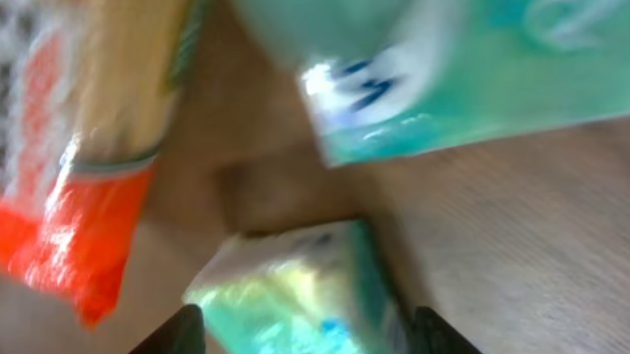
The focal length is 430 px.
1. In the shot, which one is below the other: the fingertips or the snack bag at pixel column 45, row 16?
the fingertips
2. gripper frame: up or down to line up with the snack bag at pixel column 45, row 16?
up
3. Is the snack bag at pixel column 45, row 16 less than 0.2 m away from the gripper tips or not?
yes
